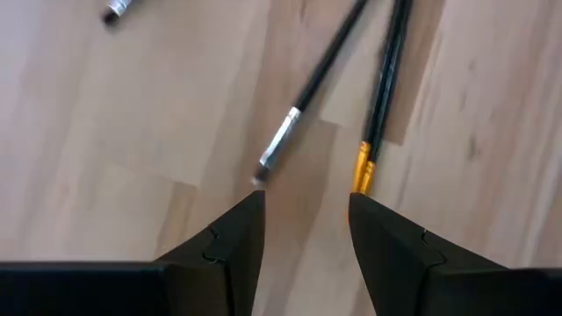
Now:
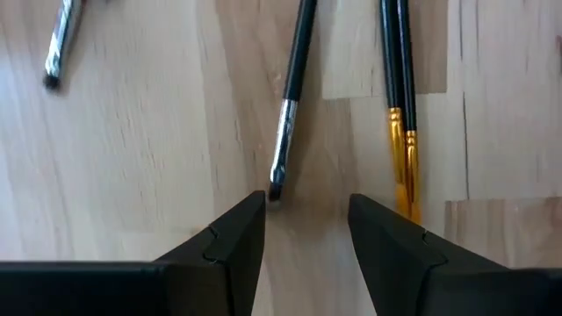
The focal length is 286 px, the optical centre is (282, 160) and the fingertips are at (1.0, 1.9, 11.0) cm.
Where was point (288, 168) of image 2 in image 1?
[277, 159]
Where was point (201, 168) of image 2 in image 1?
[207, 136]
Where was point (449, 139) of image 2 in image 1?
[393, 179]
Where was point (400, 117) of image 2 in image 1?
[367, 150]
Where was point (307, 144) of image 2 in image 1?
[296, 147]
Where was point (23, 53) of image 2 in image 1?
out of view
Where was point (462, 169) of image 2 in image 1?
[395, 203]
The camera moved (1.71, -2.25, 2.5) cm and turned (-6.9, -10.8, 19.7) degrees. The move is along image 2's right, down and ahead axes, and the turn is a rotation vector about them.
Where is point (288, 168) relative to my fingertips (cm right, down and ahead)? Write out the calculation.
Match in image 1: (277, 159)
Lens distortion: small
Corrected for the turn = (277, 159) rotated by (6.9, 10.8, -19.7) degrees = (325, 117)
Shift in y = 117 - 168 = -51 px
Pixels from centre = 117 - 160 = -43 px
Depth = (focal length * move down - pixels from centre * move ahead) / shift = (286 * (-2.25) - (-43) * 2.5) / (-51) = (-643.5 - (-107.5)) / (-51) = -536 / (-51) = 10.5 cm
Right of the camera = (x - centre x) * depth / focal length = (288 - 282) * 10.5 / 286 = 0.2 cm
Down from the camera = (y - centre y) * depth / focal length = (168 - 160) * 10.5 / 286 = 0.3 cm
From the fingertips = (right, down, depth) - fingertips = (0.2, 0.3, 10.5) - (1.0, 1.9, 11.0) = (-0.8, -1.6, -0.5) cm
Between the fingers? maybe
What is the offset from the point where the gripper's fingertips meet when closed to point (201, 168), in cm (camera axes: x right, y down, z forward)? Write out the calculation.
Match in image 1: (207, 136)
Lens distortion: small
Corrected for the turn = (207, 136) rotated by (6.9, 10.8, -19.7) degrees = (252, 120)
Shift in x = 252 - 201 = 51 px
Pixels from centre = 252 - 282 = -30 px
Depth = (focal length * move right - pixels from centre * move ahead) / shift = (286 * 1.71 - (-30) * 2.5) / 51 = (489.06 - (-75)) / 51 = 564.06 / 51 = 11.1 cm
Right of the camera = (x - centre x) * depth / focal length = (201 - 282) * 11.1 / 286 = -3.1 cm
Down from the camera = (y - centre y) * depth / focal length = (168 - 160) * 11.1 / 286 = 0.3 cm
From the fingertips = (right, down, depth) - fingertips = (-3.1, 0.3, 11.1) - (1.0, 1.9, 11.0) = (-4.1, -1.6, 0.1) cm
Between the fingers? maybe
